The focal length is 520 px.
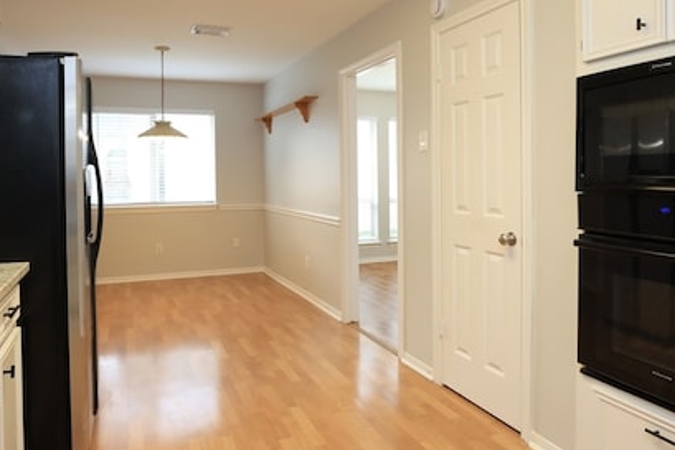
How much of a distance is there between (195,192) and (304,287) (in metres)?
2.14

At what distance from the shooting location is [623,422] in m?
2.11

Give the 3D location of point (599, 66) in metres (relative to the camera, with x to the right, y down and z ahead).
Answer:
(1.04, -0.64, 2.09)

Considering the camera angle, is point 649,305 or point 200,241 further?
point 200,241

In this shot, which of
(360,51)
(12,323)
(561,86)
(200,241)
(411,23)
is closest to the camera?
(12,323)

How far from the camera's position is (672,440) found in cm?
193

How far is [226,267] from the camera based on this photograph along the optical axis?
674 cm

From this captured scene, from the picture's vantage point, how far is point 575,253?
2.30 meters

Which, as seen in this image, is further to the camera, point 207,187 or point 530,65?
point 207,187

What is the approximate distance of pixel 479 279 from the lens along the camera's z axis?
291 cm

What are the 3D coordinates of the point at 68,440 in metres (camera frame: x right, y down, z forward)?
(-1.16, 0.92, 2.24)

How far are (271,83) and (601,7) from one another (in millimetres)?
4834

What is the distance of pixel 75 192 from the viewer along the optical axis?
2.14 m

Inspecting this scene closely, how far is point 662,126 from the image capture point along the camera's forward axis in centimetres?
186

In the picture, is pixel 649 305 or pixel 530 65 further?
pixel 530 65

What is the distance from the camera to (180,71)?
582cm

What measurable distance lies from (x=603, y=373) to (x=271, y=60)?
14.2 ft

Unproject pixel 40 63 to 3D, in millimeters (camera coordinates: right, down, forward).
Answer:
(-1249, -678, 2043)

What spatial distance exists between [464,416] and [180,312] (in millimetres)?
2962

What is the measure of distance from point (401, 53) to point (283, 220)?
3058 mm

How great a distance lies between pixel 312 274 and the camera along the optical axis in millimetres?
5283

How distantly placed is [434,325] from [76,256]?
2.11 metres

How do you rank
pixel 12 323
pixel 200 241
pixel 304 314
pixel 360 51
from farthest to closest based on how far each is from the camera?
1. pixel 200 241
2. pixel 304 314
3. pixel 360 51
4. pixel 12 323
